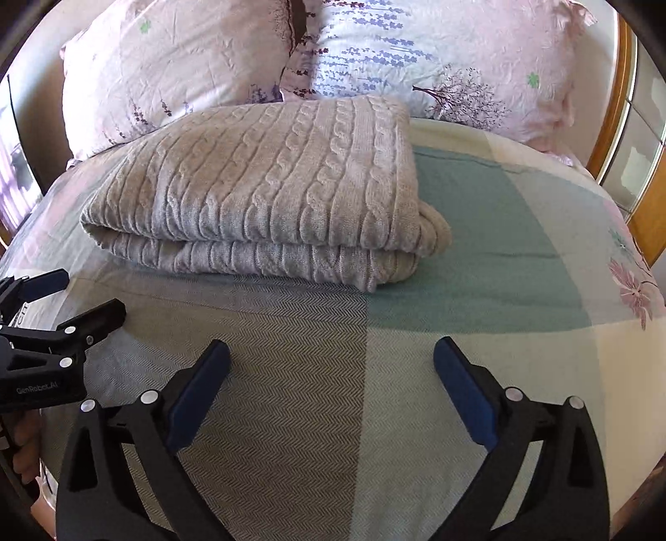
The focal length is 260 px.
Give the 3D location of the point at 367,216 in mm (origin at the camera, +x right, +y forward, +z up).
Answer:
(18, 113, 25)

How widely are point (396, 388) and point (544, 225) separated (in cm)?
22.0

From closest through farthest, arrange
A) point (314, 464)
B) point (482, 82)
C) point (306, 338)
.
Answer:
point (314, 464)
point (306, 338)
point (482, 82)

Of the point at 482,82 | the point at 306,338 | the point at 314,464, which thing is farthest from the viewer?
the point at 482,82

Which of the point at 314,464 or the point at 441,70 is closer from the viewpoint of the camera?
the point at 314,464

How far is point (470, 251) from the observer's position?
0.17 meters

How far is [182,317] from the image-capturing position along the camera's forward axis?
0.14 m

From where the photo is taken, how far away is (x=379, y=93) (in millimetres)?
278

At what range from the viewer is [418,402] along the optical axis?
4.39 inches

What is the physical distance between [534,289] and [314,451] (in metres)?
0.18

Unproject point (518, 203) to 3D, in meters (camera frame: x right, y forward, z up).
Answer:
(0.196, 0.202, 0.069)

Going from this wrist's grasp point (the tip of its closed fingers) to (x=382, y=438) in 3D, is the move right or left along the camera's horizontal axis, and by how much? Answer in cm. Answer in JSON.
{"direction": "right", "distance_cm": 2.5}

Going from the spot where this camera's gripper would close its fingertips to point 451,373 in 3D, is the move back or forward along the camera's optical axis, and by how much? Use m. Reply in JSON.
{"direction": "back", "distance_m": 0.028}

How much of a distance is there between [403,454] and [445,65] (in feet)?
1.29

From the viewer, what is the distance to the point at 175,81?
0.23 meters

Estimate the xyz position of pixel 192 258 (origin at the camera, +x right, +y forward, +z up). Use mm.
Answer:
(-86, 148, 8)

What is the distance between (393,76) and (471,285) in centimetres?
28.7

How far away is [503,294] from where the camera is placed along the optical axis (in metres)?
0.15

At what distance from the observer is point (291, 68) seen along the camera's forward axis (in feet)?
0.96

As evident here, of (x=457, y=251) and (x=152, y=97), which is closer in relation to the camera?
(x=457, y=251)

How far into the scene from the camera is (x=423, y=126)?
0.933ft

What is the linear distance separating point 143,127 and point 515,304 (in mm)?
496

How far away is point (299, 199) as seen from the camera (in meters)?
0.12

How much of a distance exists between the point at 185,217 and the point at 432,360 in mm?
158

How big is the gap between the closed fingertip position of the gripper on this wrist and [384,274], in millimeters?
45

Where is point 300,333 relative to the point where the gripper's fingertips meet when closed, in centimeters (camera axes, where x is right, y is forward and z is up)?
(-1.6, 1.1, 0.2)

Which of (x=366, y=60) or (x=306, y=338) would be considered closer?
(x=306, y=338)
